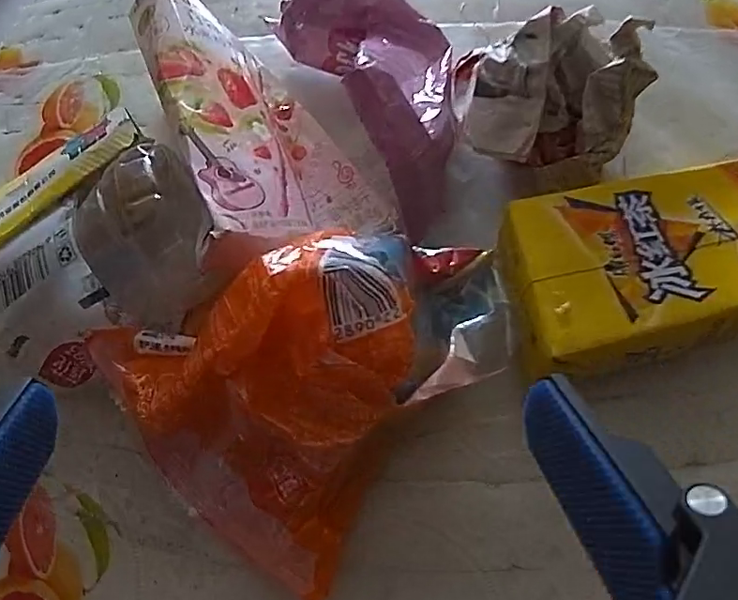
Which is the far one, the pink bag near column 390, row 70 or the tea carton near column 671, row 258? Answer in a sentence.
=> It would be the pink bag.
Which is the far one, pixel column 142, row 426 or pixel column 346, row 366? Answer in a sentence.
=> It would be pixel column 142, row 426.
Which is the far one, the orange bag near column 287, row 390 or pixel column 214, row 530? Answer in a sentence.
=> It would be pixel column 214, row 530.
